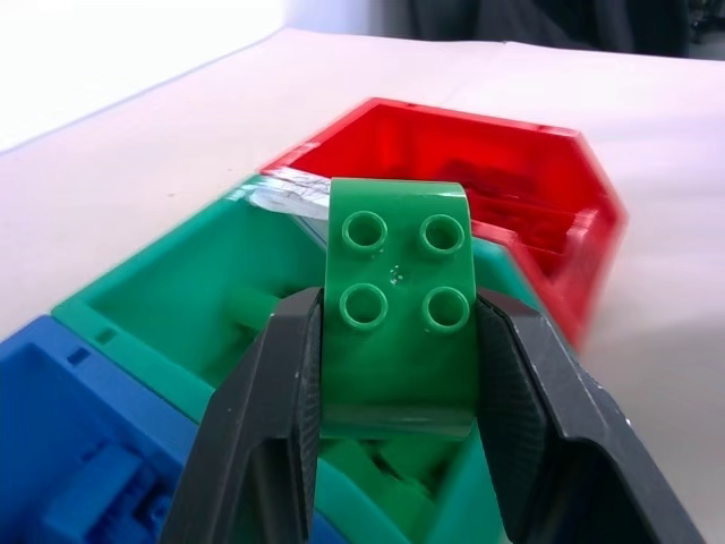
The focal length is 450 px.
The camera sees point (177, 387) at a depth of 138 mm.
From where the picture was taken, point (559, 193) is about 267 mm away.
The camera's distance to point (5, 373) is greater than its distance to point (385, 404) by 60 mm.
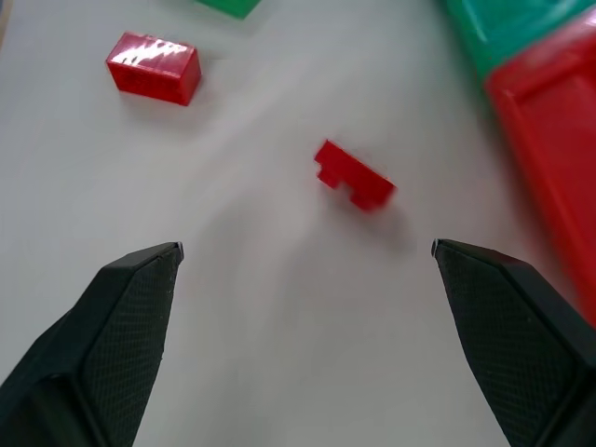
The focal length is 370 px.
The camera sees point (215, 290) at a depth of 124 mm.
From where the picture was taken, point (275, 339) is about 120 mm away.
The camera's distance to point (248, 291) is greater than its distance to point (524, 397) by 61 mm.
